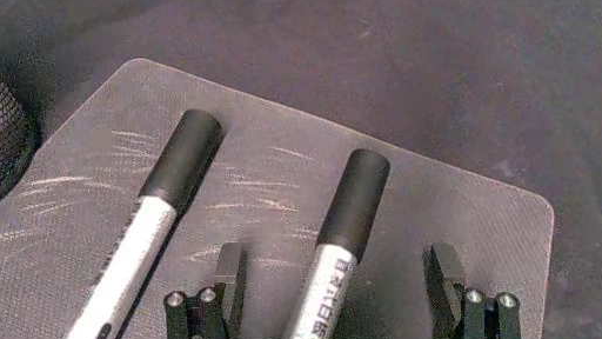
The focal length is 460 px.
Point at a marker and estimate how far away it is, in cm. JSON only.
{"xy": [166, 195], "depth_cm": 18.8}
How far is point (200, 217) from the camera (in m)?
0.200
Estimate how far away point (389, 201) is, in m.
0.206
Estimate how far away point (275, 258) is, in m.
0.189
